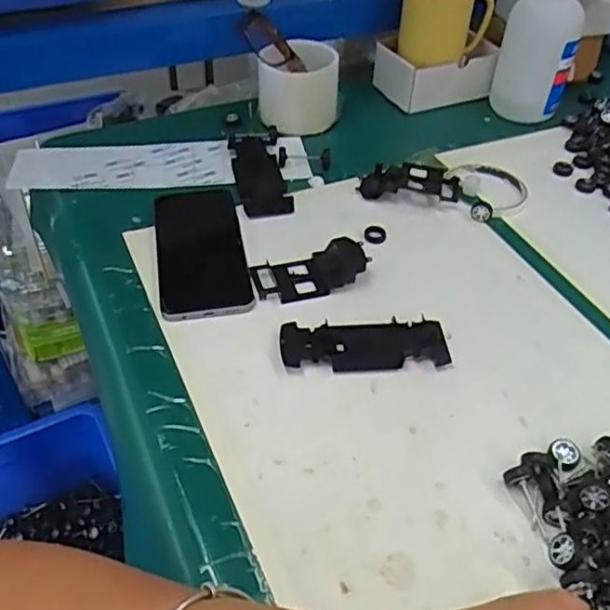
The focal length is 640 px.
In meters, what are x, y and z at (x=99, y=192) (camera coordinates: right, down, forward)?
(-0.200, -0.109, 0.627)

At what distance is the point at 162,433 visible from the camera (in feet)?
1.412

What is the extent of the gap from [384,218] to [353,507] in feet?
0.993

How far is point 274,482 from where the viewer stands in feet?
1.350

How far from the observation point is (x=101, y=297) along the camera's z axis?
0.536 m

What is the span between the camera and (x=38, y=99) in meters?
1.465

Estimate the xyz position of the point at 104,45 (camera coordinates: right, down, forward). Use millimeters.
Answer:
(-215, -279, 690)

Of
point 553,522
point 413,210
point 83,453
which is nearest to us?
point 553,522

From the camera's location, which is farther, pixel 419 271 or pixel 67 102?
pixel 67 102

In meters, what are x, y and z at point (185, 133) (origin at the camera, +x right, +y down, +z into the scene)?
(-0.128, -0.183, 0.689)

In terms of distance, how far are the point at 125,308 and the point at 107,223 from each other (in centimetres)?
12.0

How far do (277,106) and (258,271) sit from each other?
23.5 cm

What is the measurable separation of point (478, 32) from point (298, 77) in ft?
0.794

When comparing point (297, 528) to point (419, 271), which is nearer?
point (297, 528)

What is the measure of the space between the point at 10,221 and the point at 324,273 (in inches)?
24.24

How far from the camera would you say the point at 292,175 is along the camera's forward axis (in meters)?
0.655

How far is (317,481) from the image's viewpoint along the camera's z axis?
41.1 cm

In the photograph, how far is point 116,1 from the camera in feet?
2.217

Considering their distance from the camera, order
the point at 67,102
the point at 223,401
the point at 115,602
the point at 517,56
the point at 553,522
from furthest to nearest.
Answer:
the point at 67,102 → the point at 517,56 → the point at 223,401 → the point at 553,522 → the point at 115,602

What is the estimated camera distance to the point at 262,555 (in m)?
0.375

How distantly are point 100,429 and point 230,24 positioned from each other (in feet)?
2.048

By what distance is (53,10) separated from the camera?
65.0cm

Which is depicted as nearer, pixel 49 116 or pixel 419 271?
pixel 419 271
